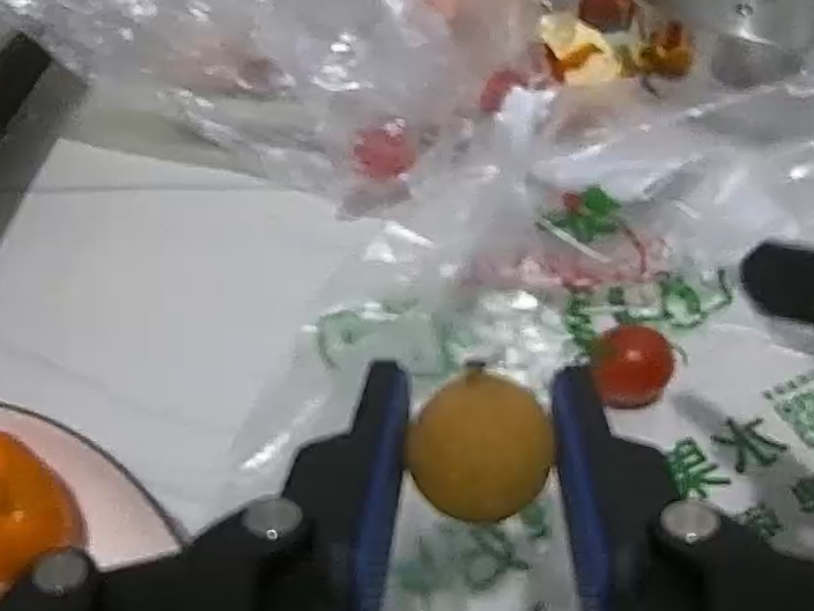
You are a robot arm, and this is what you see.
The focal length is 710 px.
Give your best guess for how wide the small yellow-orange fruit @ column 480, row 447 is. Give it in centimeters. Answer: approx. 2.6cm
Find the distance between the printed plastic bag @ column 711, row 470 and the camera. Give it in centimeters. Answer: approx. 20.1cm
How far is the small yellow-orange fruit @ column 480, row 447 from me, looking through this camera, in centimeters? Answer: approx. 10.9cm
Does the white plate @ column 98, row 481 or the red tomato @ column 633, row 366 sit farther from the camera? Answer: the red tomato
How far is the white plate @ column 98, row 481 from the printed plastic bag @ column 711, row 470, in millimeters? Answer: approx. 176mm
